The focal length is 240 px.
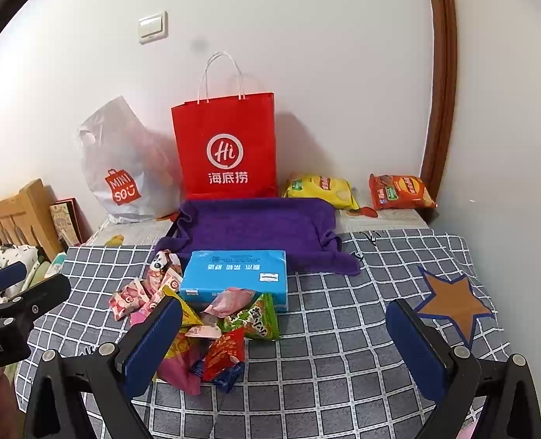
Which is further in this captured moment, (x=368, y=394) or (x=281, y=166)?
(x=281, y=166)

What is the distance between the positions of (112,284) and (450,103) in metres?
0.936

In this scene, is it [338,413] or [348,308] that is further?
[348,308]

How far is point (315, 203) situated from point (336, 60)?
1.254 feet

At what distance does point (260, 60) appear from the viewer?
509mm

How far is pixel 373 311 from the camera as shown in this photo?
0.325 meters

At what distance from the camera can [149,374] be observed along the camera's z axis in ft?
0.225

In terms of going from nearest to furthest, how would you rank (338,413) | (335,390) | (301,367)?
1. (338,413)
2. (335,390)
3. (301,367)

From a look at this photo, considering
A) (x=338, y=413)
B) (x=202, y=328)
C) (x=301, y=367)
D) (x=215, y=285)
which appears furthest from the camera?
(x=215, y=285)

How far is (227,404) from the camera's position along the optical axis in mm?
220

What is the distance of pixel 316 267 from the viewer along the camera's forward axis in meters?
0.404

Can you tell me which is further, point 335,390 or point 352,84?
point 352,84

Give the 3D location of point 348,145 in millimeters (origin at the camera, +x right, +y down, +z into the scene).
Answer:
(214, -208, 624)

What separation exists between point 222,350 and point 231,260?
146 mm

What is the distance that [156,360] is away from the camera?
0.076 m

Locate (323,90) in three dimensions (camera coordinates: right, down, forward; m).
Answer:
(0.132, -0.336, 0.548)

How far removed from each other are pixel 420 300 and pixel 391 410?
19.6cm

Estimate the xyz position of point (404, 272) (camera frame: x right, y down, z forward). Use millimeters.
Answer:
(246, 97, 385)

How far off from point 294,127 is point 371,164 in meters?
0.250

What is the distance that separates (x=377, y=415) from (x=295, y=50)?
0.728 metres

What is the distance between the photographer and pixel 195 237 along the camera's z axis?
50.3 centimetres

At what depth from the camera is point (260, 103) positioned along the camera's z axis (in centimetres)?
44.7

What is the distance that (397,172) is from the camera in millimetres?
655
